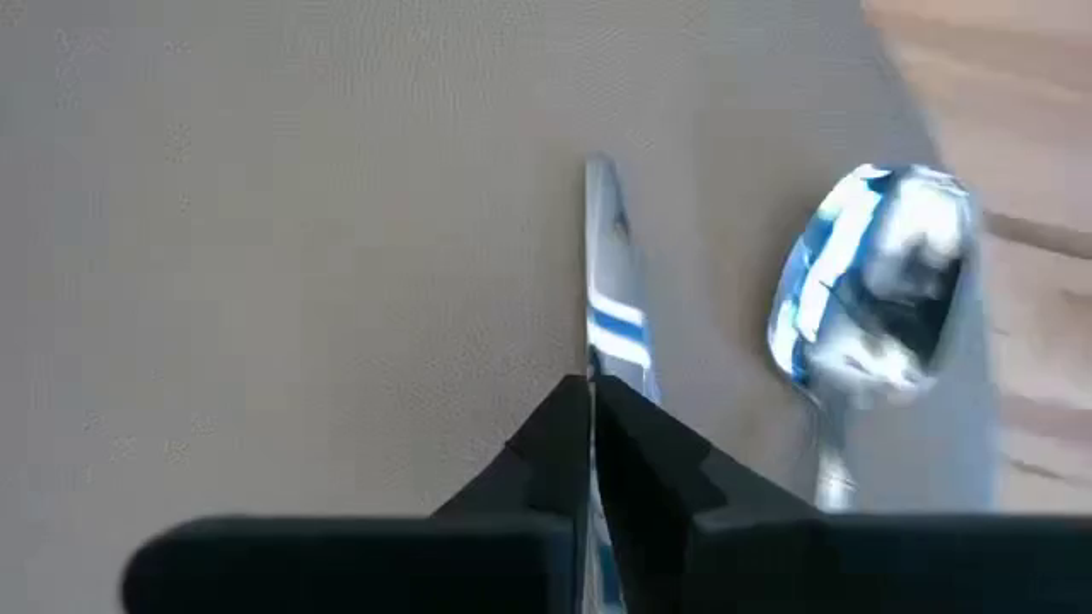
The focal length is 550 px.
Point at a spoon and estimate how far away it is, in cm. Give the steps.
Location: (881, 253)
Edge pixels: (815, 484), (903, 167)
Apparent size = √((903 − 815)² + (484 − 167)²) = 329 px
Real size ≈ 8.0 cm
Distance from the camera = focal length × real size ÷ apparent size = 550 × 8.0 ÷ 329 = 13.4 cm
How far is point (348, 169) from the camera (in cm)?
14.0
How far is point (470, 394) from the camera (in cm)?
13.9
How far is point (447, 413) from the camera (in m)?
0.139
